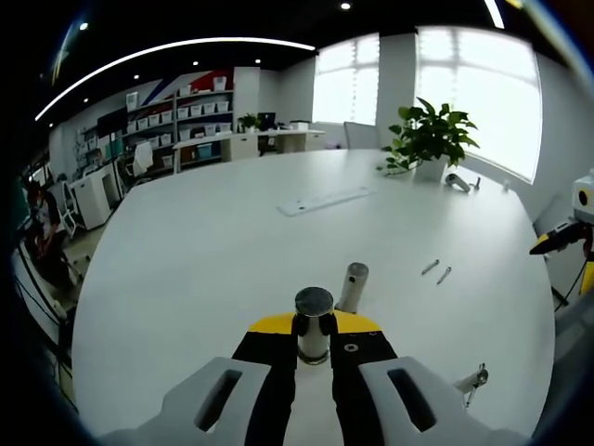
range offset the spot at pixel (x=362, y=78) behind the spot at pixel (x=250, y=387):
96.4 inches.
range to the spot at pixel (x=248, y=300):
8.0 inches.
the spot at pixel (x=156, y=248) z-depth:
10.4 inches.
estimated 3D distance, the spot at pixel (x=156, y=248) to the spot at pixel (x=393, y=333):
14.7 inches.
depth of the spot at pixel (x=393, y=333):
6.8 inches.
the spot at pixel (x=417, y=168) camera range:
30.4 inches.
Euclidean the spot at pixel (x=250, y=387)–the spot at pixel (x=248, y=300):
6.7 inches.
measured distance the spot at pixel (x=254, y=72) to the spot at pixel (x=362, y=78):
119.2 inches.
